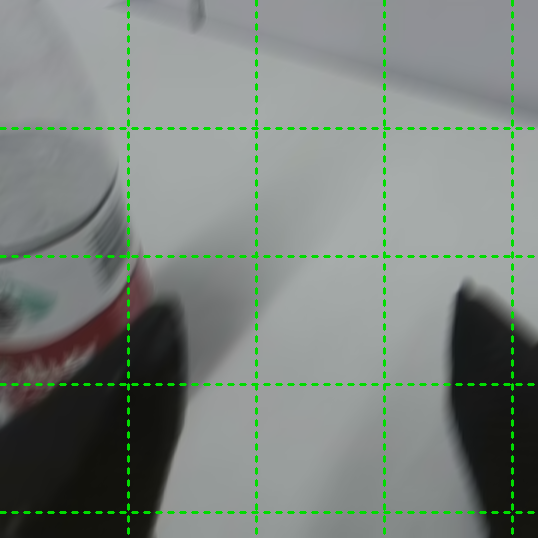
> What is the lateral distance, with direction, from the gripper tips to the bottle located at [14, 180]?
79 mm to the left
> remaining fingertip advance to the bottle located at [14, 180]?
around 58 mm
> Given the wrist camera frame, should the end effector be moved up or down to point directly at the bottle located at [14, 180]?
up
